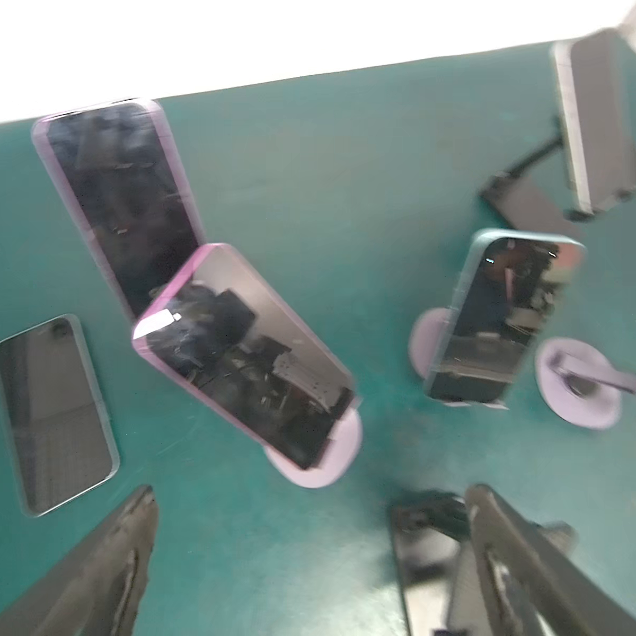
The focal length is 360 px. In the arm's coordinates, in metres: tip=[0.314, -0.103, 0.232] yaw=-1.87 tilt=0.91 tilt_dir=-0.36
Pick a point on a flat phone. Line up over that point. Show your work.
Flat phone: pixel (53, 412)
Going straight down, the gripper lands at: (285, 493)
Offset right in the picture: about -0.200 m
Offset up in the picture: about 0.060 m
Picture right, in the arm's axes = (cos(yaw), sin(yaw)) = (cos(-1.87), sin(-1.87)) = (-0.295, -0.956)
Picture up, in the arm's axes = (-sin(yaw), cos(yaw)) = (0.956, -0.295)
Move = offset right * picture right + offset up * picture up = -0.200 * (-0.295, -0.956) + 0.060 * (0.956, -0.295) = (0.116, 0.174) m
New position = tip + move = (0.314, -0.103) + (0.116, 0.174) = (0.430, 0.071) m
Length of the move = sqrt(0.116^2 + 0.174^2) = 0.209 m
Lined up before moving (within 0.02 m)? 0.209 >= 0.02, so no
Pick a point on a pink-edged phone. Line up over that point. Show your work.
Pink-edged phone: pixel (243, 358)
Going straight down, the gripper lands at: (285, 493)
Offset right in the picture: about -0.030 m
Offset up in the picture: about 0.070 m
Picture right, in the arm's axes = (cos(yaw), sin(yaw)) = (cos(-1.87), sin(-1.87)) = (-0.295, -0.956)
Picture up, in the arm's axes = (-sin(yaw), cos(yaw)) = (0.956, -0.295)
Move = offset right * picture right + offset up * picture up = -0.030 * (-0.295, -0.956) + 0.070 * (0.956, -0.295) = (0.076, 0.008) m
New position = tip + move = (0.314, -0.103) + (0.076, 0.008) = (0.390, -0.095) m
Length of the move = sqrt(0.076^2 + 0.008^2) = 0.076 m
Lined up before moving (within 0.02 m)? 0.076 >= 0.02, so no
